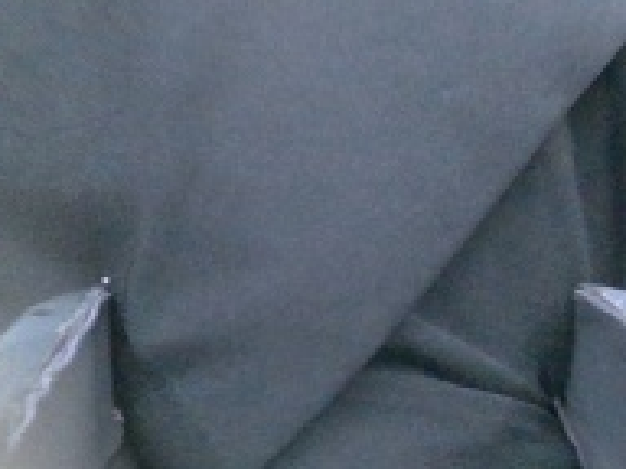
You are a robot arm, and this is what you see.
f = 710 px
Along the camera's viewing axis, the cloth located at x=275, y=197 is 3.9 inches out.
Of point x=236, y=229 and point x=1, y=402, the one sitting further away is point x=236, y=229.
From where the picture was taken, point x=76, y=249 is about 4.4 inches away.
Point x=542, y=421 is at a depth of 3.9 inches.
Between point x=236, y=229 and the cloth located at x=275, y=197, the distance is 0.3 inches.
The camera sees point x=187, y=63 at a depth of 4.3 inches.
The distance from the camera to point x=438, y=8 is 4.1 inches.
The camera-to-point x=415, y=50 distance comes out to 4.1 inches.
